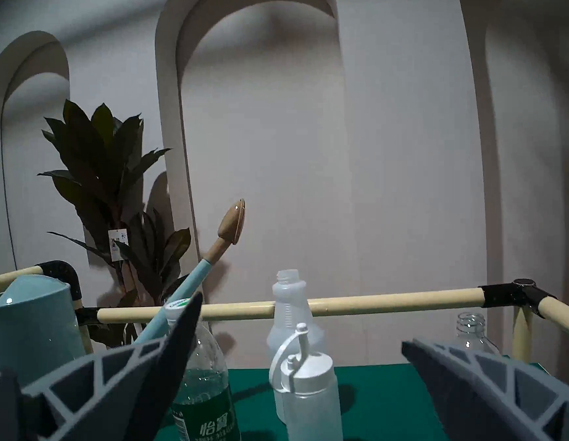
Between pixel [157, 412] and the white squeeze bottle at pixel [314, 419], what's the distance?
Approximately 0.7 feet
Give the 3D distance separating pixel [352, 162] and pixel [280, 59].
Approximately 2.1 feet
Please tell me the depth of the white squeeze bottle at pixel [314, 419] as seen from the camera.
Approximately 0.8 feet
